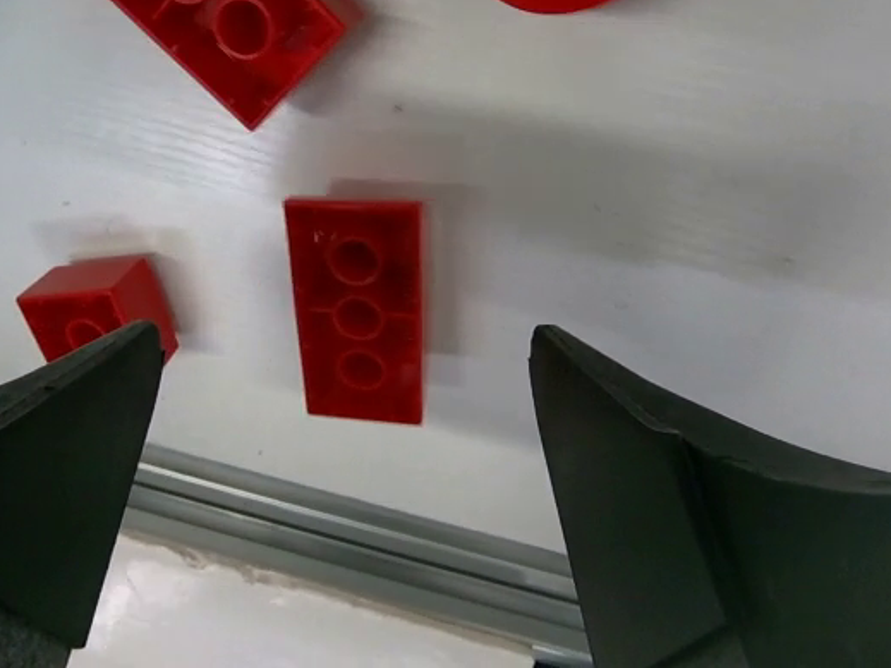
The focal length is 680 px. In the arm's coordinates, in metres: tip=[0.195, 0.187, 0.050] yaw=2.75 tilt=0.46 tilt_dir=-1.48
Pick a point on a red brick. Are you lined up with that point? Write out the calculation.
Red brick: at (356, 309)
Going straight down, the gripper lands at: (361, 296)
Gap right in the picture ~ -0.002 m
Gap up in the picture ~ -0.006 m
Picture right, in the arm's axes = (cos(yaw), sin(yaw)) = (cos(2.75), sin(2.75)) = (-0.924, 0.382)
Picture up, in the arm's axes = (-sin(yaw), cos(yaw)) = (-0.382, -0.924)
Move = gap right * picture right + gap up * picture up = -0.002 * (-0.924, 0.382) + (-0.006) * (-0.382, -0.924) = (0.004, 0.005) m
Target = tip + move = (0.195, 0.187) + (0.004, 0.005) = (0.199, 0.192) m
Length of the move = sqrt(0.004**2 + 0.005**2) = 0.006 m
Lined up (within 0.02 m)? 0.006 < 0.02, so yes
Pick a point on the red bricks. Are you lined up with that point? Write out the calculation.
Red bricks: at (364, 342)
Going straight down, the gripper lands at: (361, 296)
Gap right in the picture ~ 0.000 m
Gap up in the picture ~ -0.014 m
Picture right, in the arm's axes = (cos(yaw), sin(yaw)) = (cos(2.75), sin(2.75)) = (-0.924, 0.382)
Picture up, in the arm's axes = (-sin(yaw), cos(yaw)) = (-0.382, -0.924)
Move = gap right * picture right + gap up * picture up = 0.000 * (-0.924, 0.382) + (-0.014) * (-0.382, -0.924) = (0.005, 0.013) m
Target = tip + move = (0.195, 0.187) + (0.005, 0.013) = (0.200, 0.200) m
Length of the move = sqrt(0.005**2 + 0.013**2) = 0.014 m
Lined up (within 0.02 m)? 0.014 < 0.02, so yes
